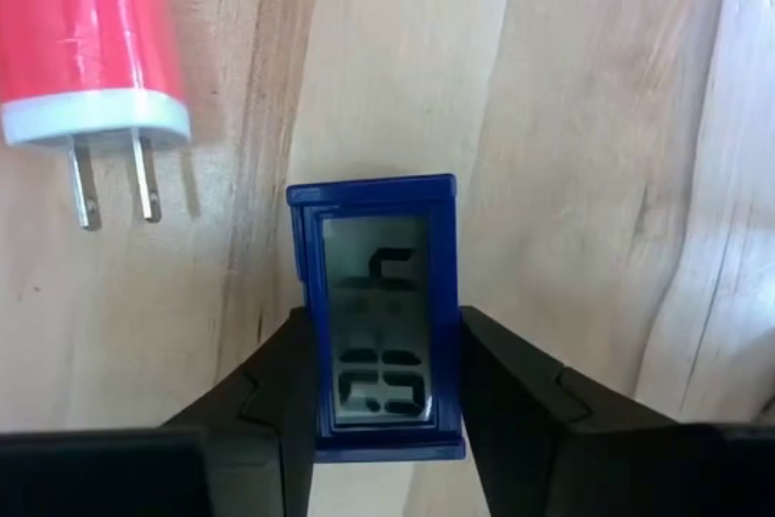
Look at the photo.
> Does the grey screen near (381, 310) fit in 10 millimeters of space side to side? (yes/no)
No
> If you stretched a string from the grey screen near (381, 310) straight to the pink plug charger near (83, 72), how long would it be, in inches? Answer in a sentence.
The distance separating the grey screen near (381, 310) and the pink plug charger near (83, 72) is roughly 2.9 inches.
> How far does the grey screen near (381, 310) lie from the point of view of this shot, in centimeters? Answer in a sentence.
The estimated depth of the grey screen near (381, 310) from the camera is 10.4 centimeters.
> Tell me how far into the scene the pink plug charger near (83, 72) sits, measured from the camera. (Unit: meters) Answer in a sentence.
The pink plug charger near (83, 72) lies at roughly 0.085 meters from the camera.
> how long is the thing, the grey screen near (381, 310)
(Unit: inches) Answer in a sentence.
Physically, the grey screen near (381, 310) is about 1.8 inches in length.
